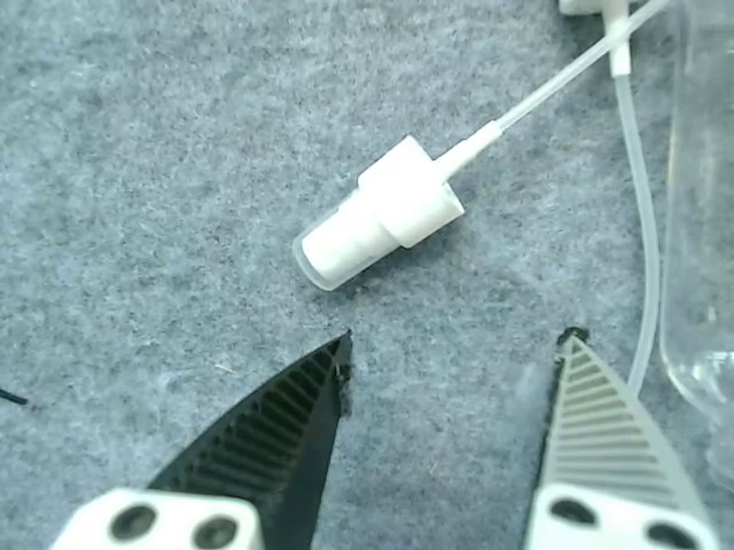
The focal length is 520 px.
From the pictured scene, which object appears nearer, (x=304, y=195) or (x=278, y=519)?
(x=278, y=519)

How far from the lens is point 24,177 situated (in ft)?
0.500

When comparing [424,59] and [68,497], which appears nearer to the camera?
[424,59]

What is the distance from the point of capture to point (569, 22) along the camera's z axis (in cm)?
12.8

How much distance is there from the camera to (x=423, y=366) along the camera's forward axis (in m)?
0.143

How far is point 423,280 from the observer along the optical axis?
0.140 meters

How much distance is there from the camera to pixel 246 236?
0.477 ft

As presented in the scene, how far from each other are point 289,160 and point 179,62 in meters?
0.040

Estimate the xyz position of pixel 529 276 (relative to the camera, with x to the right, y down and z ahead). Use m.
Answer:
(0.043, 0.000, 0.137)

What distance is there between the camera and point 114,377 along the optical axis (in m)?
0.156

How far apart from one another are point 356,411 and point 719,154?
0.115 metres

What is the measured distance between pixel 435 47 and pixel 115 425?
0.468ft

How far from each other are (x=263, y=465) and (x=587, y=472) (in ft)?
0.175

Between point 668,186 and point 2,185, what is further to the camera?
point 2,185

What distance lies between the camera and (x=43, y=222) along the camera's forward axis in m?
0.153

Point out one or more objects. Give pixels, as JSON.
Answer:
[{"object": "clear bottle", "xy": [705, 229]}]

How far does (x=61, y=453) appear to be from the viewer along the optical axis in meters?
0.162

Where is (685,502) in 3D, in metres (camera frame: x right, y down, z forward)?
(0.045, 0.032, 0.074)
